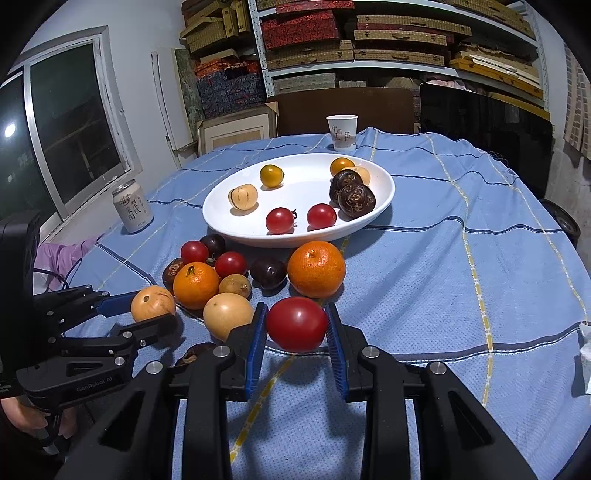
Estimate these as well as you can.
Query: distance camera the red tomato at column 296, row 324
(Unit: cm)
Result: 10.7cm.
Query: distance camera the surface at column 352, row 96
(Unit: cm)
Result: 106.6cm.
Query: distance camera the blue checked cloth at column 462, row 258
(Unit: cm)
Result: 19.4cm.
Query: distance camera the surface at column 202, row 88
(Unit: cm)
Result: 131.1cm.
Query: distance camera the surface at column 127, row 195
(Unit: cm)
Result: 31.4cm.
